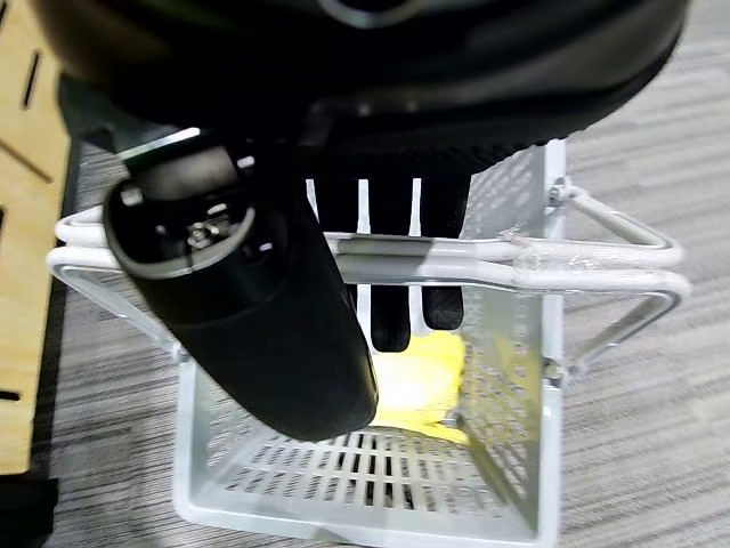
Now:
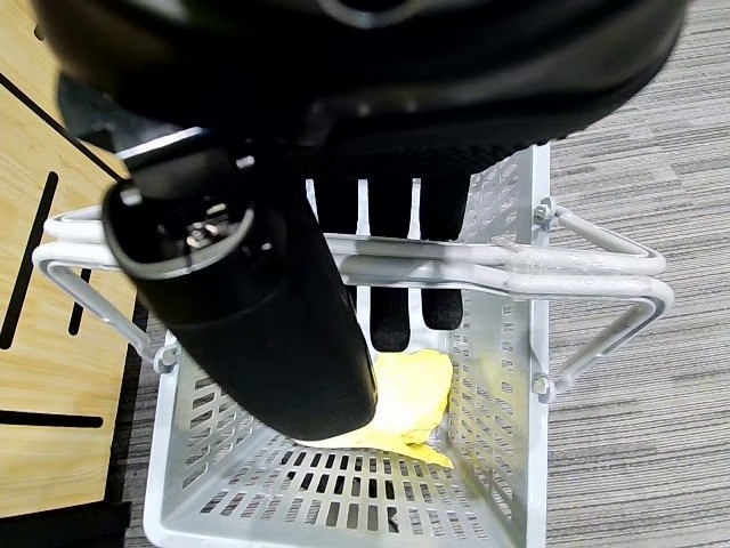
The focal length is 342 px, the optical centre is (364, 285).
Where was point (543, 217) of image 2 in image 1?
moved
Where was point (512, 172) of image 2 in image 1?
hidden
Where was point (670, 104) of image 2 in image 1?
hidden
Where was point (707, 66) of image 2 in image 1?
hidden
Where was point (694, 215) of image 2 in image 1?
hidden
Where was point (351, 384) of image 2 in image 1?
on the gripper
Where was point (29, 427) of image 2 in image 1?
out of view
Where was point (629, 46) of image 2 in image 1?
on the gripper
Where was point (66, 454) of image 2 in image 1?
out of view
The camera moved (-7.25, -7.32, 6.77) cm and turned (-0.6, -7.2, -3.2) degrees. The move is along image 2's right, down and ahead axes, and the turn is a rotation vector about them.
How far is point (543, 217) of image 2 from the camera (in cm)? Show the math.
Match in image 1: it moved, so can't triangulate
Depth by eye ≈ 22.9 cm
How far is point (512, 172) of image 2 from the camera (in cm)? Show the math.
Match in image 1: hidden, so can't triangulate
Depth by eye ≈ 26.5 cm
